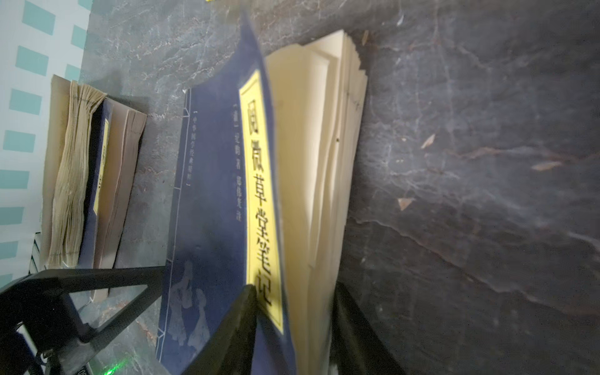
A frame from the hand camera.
[request] lateral offset of the yellow label near column 107, row 125 from the gripper fingers? Give it in metres. Round it.
[reply] It's 0.17 m to the left.
[request] What's the along-axis gap between the gripper tips and the yellow label near column 107, row 125? Give it in metres. Round it.
[reply] About 0.14 m.
[request] Homework: given the wrist camera view, must the robot's hand move up or down to point directly at the yellow label near column 107, row 125?
[reply] Up.
